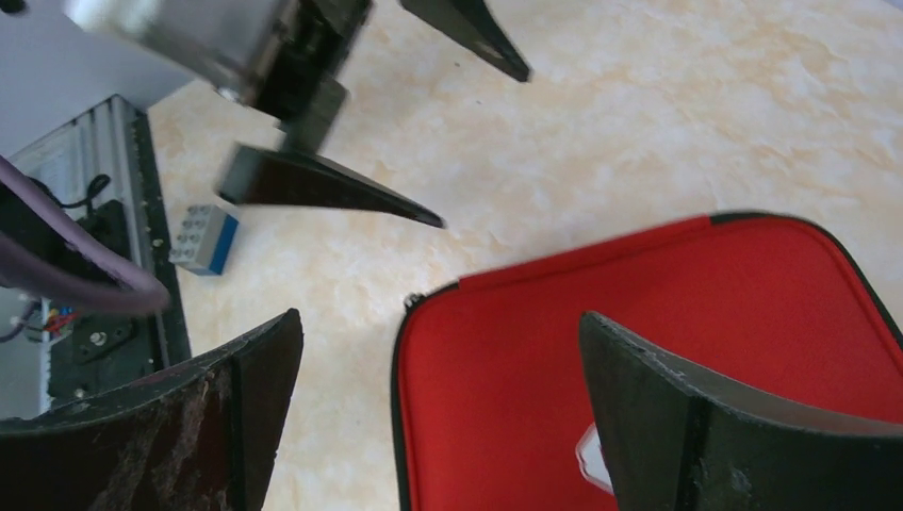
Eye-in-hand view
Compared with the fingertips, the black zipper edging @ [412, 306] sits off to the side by 0.021 m to the left.
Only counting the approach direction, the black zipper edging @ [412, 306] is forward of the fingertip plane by 0.088 m.
